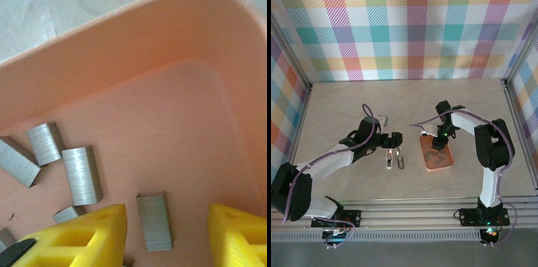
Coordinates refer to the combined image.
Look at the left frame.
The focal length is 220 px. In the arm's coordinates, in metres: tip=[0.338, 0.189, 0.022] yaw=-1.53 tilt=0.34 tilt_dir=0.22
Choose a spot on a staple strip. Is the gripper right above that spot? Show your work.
Staple strip: at (154, 221)
Going straight down, the gripper lands at: (166, 211)
Gap right in the image ≈ -0.005 m
Gap up in the image ≈ -0.005 m
Image right, in the arm's axes = (cos(yaw), sin(yaw)) = (cos(-1.53), sin(-1.53)) = (0.041, -0.999)
Image up, in the arm's axes = (-sin(yaw), cos(yaw)) = (0.999, 0.041)
Move = gap right × image right + gap up × image up = -0.005 × (0.041, -0.999) + (-0.005) × (0.999, 0.041) = (-0.005, 0.005) m
Goal = tip + move = (0.338, 0.189) + (-0.005, 0.005) = (0.333, 0.194) m
Length of the move = √((-0.005)² + 0.005²) = 0.007 m
Lined up (within 0.02 m)? 0.007 < 0.02, so yes
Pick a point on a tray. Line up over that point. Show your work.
Tray: at (154, 55)
Going straight down, the gripper lands at: (166, 211)
Gap right in the image ≈ -0.003 m
Gap up in the image ≈ 0.066 m
Image right, in the arm's axes = (cos(yaw), sin(yaw)) = (cos(-1.53), sin(-1.53)) = (0.041, -0.999)
Image up, in the arm's axes = (-sin(yaw), cos(yaw)) = (0.999, 0.041)
Move = gap right × image right + gap up × image up = -0.003 × (0.041, -0.999) + 0.066 × (0.999, 0.041) = (0.066, 0.006) m
Goal = tip + move = (0.338, 0.189) + (0.066, 0.006) = (0.404, 0.195) m
Length of the move = √(0.066² + 0.006²) = 0.066 m
Lined up already (within 0.02 m)? 0.066 ≥ 0.02, so no
